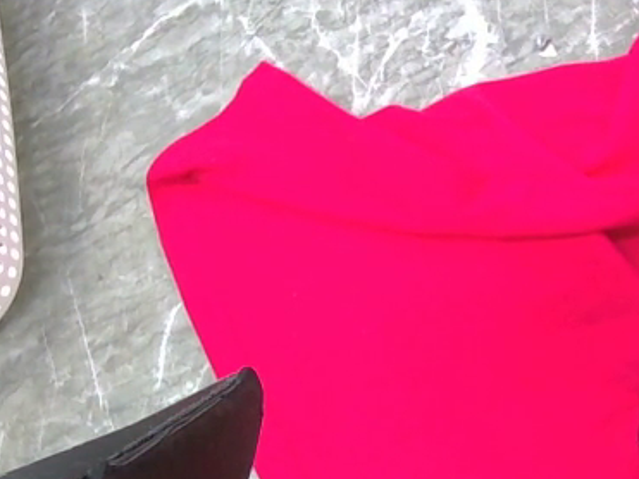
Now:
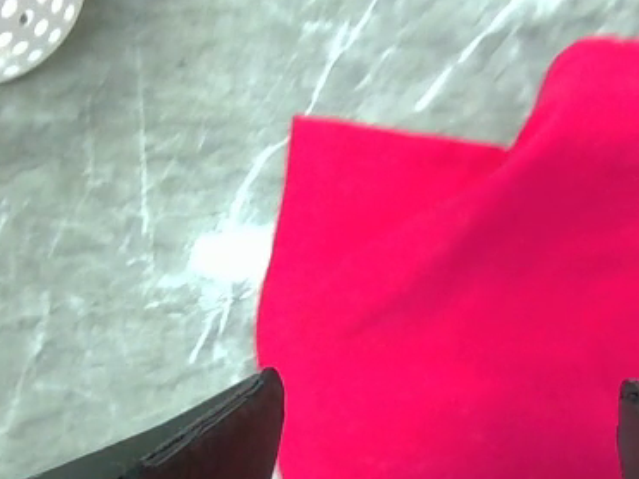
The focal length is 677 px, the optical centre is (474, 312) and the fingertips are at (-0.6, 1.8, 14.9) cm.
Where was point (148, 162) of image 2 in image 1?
[93, 354]
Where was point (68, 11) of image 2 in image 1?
[11, 269]
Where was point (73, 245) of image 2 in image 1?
[53, 435]
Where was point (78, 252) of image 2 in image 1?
[58, 438]
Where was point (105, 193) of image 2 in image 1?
[68, 388]
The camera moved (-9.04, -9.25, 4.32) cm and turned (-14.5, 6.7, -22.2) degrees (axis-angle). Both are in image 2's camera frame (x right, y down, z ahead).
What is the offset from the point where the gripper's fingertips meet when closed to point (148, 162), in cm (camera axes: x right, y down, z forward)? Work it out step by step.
In image 1: (93, 354)
Lens distortion: small
Corrected for the turn = (93, 354) rotated by (14.5, -6.7, 22.2) degrees = (11, -3)
Shift in y = -3 - 162 = -165 px
Pixels from centre = -3 - 312 = -315 px
Depth = (focal length · move down - pixels from centre · move ahead) / shift = (677 · (-9.25) - (-315) · 4.32) / (-165) = (-6262.25 - (-1360.8)) / (-165) = -4901.45 / (-165) = 29.7 cm
Right of the camera ≈ -14.4 cm
Down from the camera ≈ -6.7 cm
Offset = (right, down, depth) - fingertips = (-14.4, -6.7, 29.7) - (-0.6, 1.8, 14.9) = (-13.8, -8.5, 14.8) cm
Would the fingertips close on that exact spot? no
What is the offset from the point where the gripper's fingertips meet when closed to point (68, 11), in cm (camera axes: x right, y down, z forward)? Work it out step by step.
In image 1: (11, 269)
Lens distortion: small
Corrected for the turn = (11, 269) rotated by (14.5, -6.7, 22.2) degrees = (-66, -147)
Shift in y = -147 - 11 = -158 px
Pixels from centre = -147 - 312 = -459 px
Depth = (focal length · move down - pixels from centre · move ahead) / shift = (677 · (-9.25) - (-459) · 4.32) / (-158) = (-6262.25 - (-1982.88)) / (-158) = -4279.37 / (-158) = 27.1 cm
Right of the camera ≈ -16.5 cm
Down from the camera ≈ -12.3 cm
Offset = (right, down, depth) - fingertips = (-16.5, -12.3, 27.1) - (-0.6, 1.8, 14.9) = (-15.9, -14.1, 12.2) cm
Would the fingertips close on that exact spot? no
